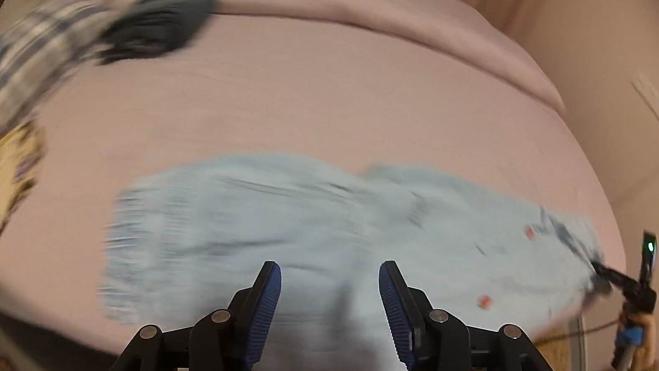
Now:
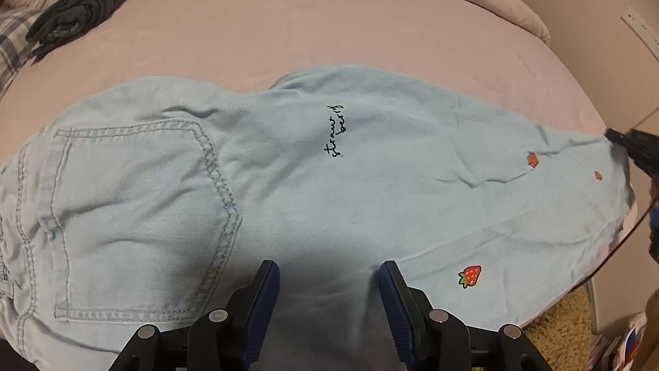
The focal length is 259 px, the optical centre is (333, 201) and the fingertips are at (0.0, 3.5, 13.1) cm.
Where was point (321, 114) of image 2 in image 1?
[407, 198]
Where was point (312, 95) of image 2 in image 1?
[403, 185]
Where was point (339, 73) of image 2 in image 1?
[416, 171]
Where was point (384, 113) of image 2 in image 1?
[443, 201]
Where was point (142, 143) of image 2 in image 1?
[302, 203]
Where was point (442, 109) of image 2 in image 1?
[473, 197]
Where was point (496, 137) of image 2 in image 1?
[506, 218]
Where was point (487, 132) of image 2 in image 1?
[500, 215]
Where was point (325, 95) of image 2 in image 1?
[408, 185]
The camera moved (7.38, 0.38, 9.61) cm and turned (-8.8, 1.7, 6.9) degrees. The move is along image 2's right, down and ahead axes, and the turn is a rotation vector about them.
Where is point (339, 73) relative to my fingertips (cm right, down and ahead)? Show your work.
Match in image 1: (416, 171)
Lens distortion: too large to triangulate
Estimated depth ≈ 15.6 cm
Right of the camera ≈ 0.3 cm
Down from the camera ≈ -8.4 cm
Offset = (right, down, depth) − fingertips = (0.3, -8.4, 15.6) − (0.0, 3.5, 13.1) = (0.3, -11.9, 2.5) cm
Between the fingers? no
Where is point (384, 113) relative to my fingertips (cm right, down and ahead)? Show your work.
Match in image 1: (443, 201)
Lens distortion: too large to triangulate
Estimated depth ≈ 15.7 cm
Right of the camera ≈ 3.2 cm
Down from the camera ≈ -5.6 cm
Offset = (right, down, depth) − fingertips = (3.2, -5.6, 15.7) − (0.0, 3.5, 13.1) = (3.2, -9.1, 2.6) cm
Between the fingers? no
